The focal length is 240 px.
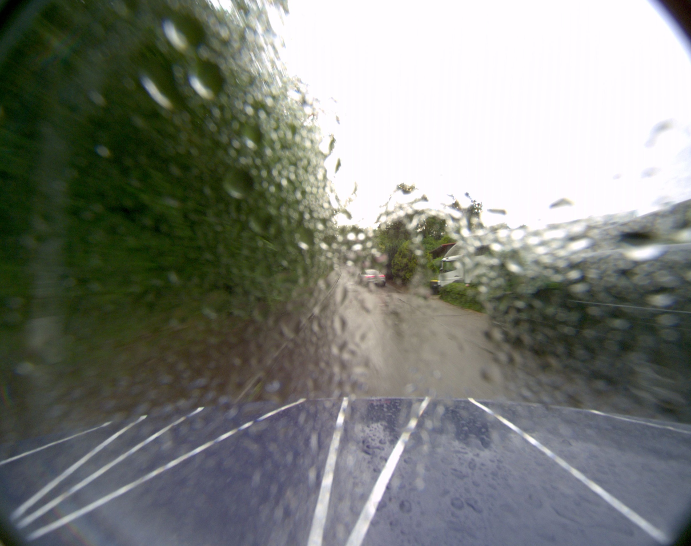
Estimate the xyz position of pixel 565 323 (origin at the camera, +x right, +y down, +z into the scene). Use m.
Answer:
(3.25, 0.71, 3.62)

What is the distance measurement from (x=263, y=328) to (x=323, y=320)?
2303 millimetres

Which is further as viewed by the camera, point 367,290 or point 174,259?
point 367,290

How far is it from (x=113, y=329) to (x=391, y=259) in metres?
20.5

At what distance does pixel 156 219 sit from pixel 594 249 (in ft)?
37.2

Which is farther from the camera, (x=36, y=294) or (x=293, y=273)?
(x=293, y=273)

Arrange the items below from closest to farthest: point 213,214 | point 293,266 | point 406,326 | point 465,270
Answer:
point 213,214, point 406,326, point 293,266, point 465,270

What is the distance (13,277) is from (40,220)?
0.67 m

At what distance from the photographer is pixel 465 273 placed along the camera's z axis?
1340cm

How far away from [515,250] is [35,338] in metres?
14.7

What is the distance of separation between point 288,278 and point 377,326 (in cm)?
637

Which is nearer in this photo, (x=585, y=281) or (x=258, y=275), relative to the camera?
(x=585, y=281)

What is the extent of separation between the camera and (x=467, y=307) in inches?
403

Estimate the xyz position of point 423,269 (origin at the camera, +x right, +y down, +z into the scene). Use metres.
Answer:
(5.99, -0.46, 18.92)

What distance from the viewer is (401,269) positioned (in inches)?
782

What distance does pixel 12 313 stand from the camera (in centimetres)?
219

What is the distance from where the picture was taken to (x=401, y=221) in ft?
215

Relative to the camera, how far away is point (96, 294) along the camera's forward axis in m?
2.57

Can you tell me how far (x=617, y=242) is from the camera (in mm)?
6824

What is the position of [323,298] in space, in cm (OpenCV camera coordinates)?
(-128, 127, 1340)

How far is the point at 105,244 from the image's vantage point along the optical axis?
10.3 feet

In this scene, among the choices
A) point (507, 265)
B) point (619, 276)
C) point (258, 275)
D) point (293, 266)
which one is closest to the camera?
point (619, 276)

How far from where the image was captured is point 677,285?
2.49m
